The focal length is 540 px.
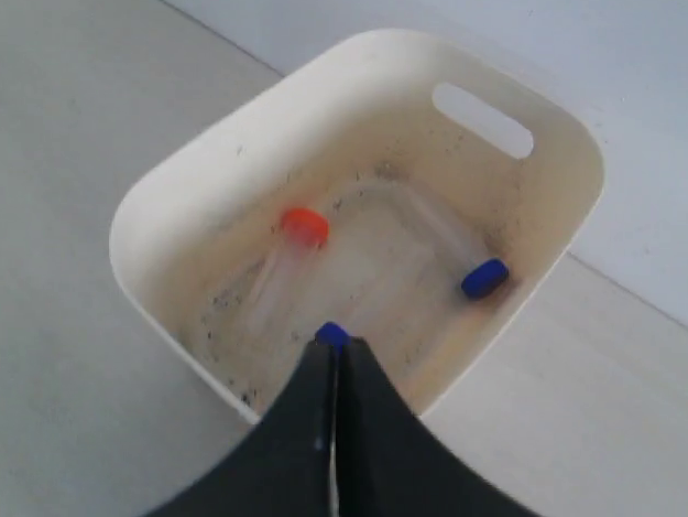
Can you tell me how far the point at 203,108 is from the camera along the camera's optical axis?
0.485 meters

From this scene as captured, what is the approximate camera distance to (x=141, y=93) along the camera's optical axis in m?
0.491

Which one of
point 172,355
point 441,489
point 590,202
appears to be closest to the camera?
point 441,489

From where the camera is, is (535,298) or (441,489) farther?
(535,298)

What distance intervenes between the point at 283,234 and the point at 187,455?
0.521 ft

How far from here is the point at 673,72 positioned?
0.284 m

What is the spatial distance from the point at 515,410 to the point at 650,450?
0.282 ft

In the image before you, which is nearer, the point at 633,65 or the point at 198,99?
the point at 633,65

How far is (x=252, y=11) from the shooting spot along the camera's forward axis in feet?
1.548

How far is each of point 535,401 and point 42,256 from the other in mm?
363

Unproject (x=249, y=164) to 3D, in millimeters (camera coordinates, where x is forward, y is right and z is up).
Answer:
(321, -56, 56)

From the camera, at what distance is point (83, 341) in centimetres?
37.0

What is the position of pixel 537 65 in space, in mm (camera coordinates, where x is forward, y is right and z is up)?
(330, 119, 118)

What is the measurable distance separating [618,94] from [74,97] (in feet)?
1.439

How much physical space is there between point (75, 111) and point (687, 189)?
47.4 cm

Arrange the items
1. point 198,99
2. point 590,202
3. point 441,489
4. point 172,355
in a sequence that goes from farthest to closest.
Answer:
point 198,99
point 172,355
point 590,202
point 441,489

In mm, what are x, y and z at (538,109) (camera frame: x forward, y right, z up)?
(308, 111, 85)

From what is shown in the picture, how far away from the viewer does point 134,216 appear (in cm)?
26.4

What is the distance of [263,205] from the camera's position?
1.192ft

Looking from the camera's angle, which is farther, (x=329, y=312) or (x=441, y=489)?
(x=329, y=312)

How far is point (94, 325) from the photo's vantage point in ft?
1.234

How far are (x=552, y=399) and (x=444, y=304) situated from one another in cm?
9.3

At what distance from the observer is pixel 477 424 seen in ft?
1.176
